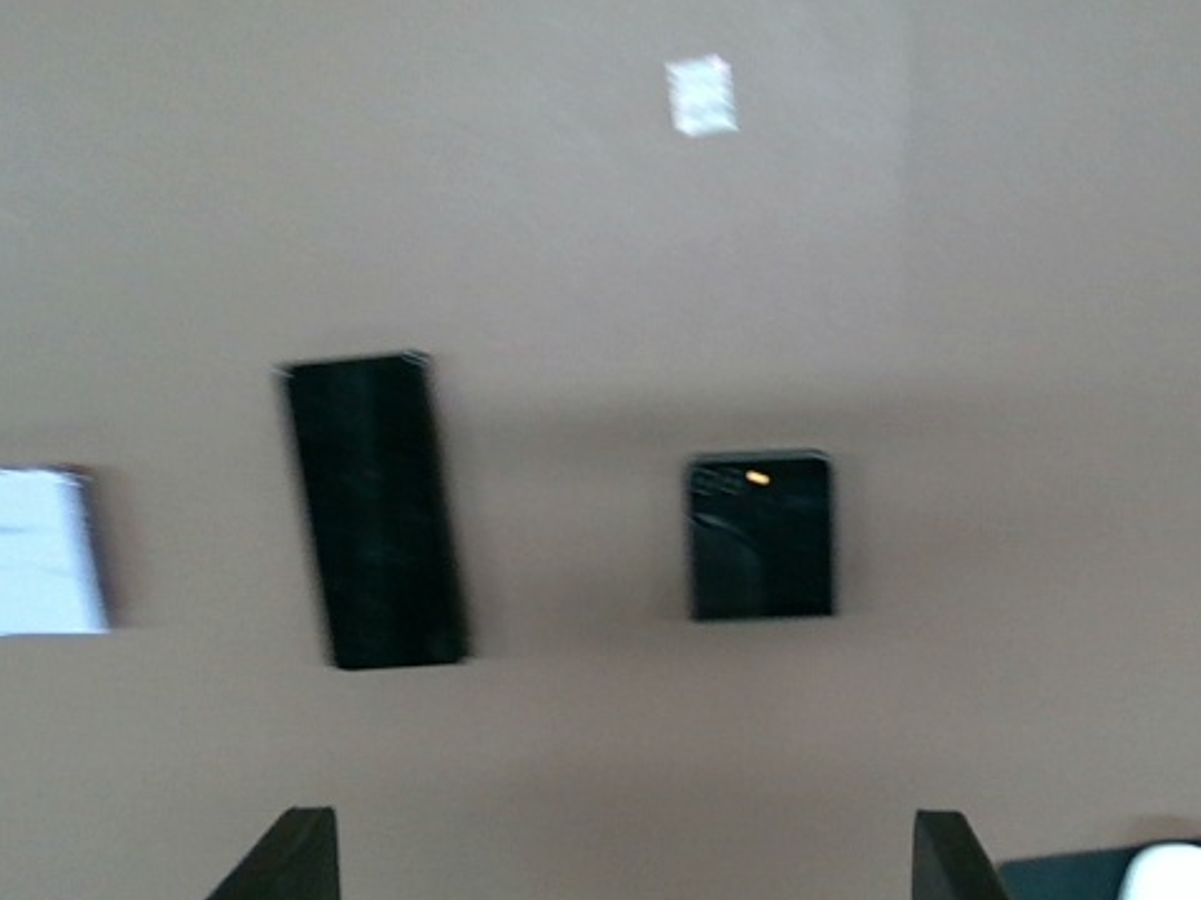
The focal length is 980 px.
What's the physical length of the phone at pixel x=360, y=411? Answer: Roughly 0.156 metres.
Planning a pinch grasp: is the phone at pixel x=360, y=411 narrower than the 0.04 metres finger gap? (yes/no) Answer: No.
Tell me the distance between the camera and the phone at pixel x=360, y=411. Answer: It's roughly 0.468 metres from the lens.
